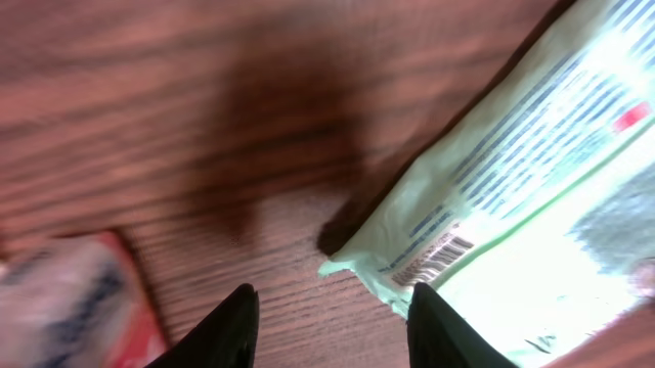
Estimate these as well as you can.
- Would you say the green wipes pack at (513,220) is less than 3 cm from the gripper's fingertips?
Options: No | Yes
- No
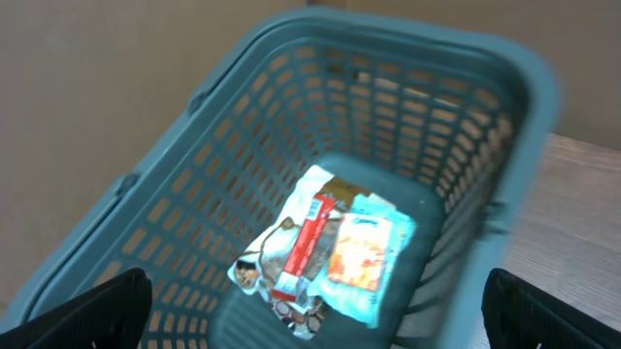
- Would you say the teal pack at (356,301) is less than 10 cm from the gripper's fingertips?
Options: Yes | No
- No
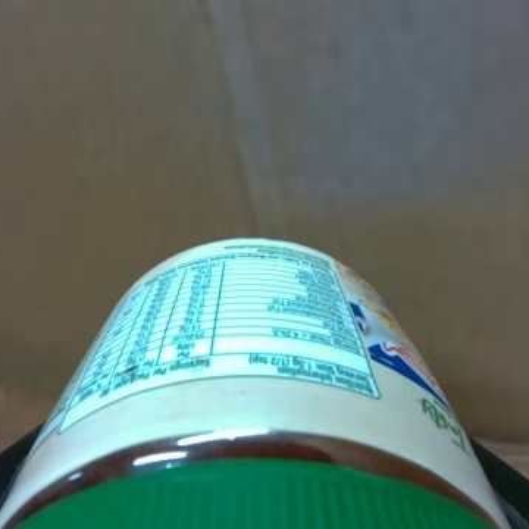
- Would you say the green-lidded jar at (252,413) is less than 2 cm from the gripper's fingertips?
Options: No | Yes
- No
